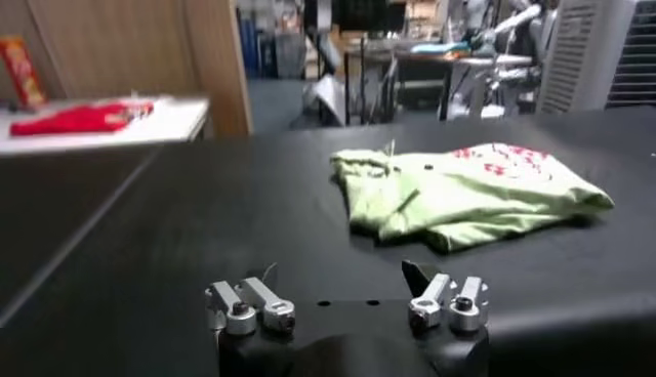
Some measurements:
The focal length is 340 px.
- How far is the surface at [503, 290] from where the picture was taken in centimeters?
- Seen from the camera, the surface at [503, 290] lies at a depth of 30.4 cm.
- Distance of the T-shirt @ [466, 194] from the lens in centimeters?
- The distance from the camera to the T-shirt @ [466, 194] is 40.7 cm.
- How far off is the surface at [200, 234] from the T-shirt @ [466, 194] in centimeters?
- Straight-line distance, the T-shirt @ [466, 194] to the surface at [200, 234]: 32.4 cm.
- how far away is the surface at [43, 53] from the camera in this shot
(Unit: centimeters)
- Measured from the camera, the surface at [43, 53] is 120.5 cm away.
